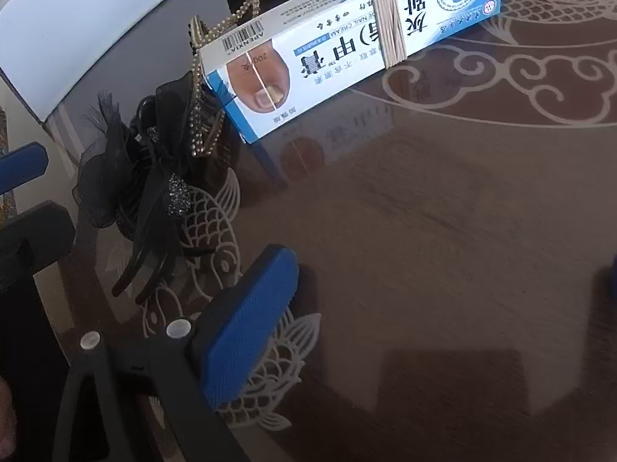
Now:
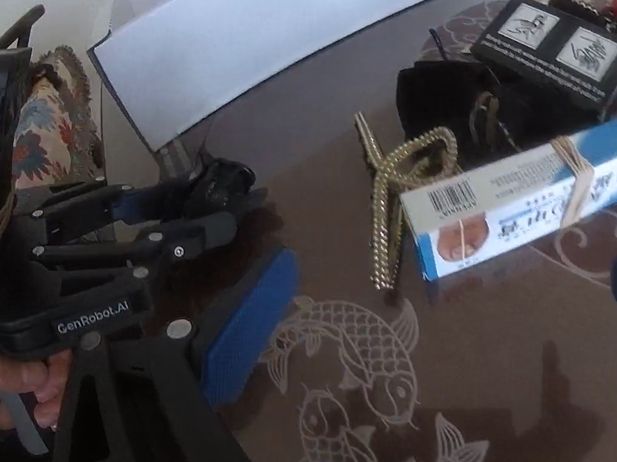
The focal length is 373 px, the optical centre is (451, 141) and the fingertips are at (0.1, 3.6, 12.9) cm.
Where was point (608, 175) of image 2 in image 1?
out of view
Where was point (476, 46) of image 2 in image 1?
out of view
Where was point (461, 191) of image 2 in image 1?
[251, 29]
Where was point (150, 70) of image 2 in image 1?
[28, 40]
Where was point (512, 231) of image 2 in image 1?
[319, 67]
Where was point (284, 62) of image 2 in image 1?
[149, 5]
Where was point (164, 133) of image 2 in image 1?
[50, 102]
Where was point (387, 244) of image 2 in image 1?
[201, 110]
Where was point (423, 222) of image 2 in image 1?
[213, 63]
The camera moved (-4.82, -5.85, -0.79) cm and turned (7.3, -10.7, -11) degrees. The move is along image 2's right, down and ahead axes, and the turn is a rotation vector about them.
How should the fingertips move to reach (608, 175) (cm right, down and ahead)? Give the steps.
Same point in image 1: out of view, so can't triangulate
Depth ≈ 16.6 cm
Right of the camera ≈ 7.5 cm
Down from the camera ≈ 1.6 cm
Offset = (right, down, depth) − fingertips = (7.5, 1.6, 16.6) − (0.1, 3.6, 12.9) = (7.4, -2.0, 3.7) cm
If I closed now, would that point be between the fingertips? no
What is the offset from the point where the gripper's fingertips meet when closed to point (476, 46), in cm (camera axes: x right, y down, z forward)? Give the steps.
Same point in image 1: out of view, so can't triangulate
Depth ≈ 24.6 cm
Right of the camera = (x − centre x) × depth / focal length = (476 − 451) × 24.6 / 373 = 1.6 cm
Down from the camera = (y − centre y) × depth / focal length = (46 − 141) × 24.6 / 373 = -6.3 cm
Offset = (right, down, depth) − fingertips = (1.6, -6.3, 24.6) − (0.1, 3.6, 12.9) = (1.5, -9.9, 11.7) cm
If I closed now, would that point be between the fingertips? no
